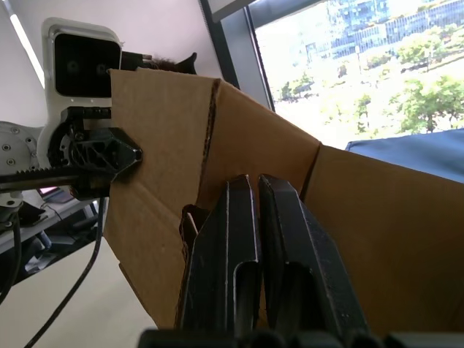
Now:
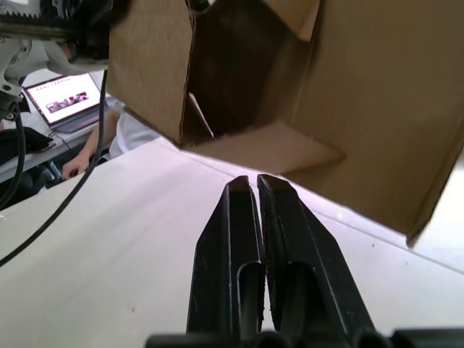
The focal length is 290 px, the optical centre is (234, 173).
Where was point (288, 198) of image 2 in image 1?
on the gripper
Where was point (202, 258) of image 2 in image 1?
on the gripper
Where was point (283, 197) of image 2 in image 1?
on the gripper
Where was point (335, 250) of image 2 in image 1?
on the gripper
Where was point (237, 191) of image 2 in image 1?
on the gripper
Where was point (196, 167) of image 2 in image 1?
hidden
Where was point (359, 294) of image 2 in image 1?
on the gripper
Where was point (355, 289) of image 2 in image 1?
on the gripper
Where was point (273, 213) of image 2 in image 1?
on the gripper
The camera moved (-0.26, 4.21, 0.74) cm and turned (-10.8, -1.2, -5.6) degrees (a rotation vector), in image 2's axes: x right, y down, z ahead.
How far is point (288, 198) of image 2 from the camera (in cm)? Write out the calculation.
Match in image 1: it moves with the camera, so can't triangulate
Depth by eye: about 7.8 cm
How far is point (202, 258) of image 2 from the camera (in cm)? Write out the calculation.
Match in image 1: it moves with the camera, so can't triangulate
Depth by eye: about 6.5 cm
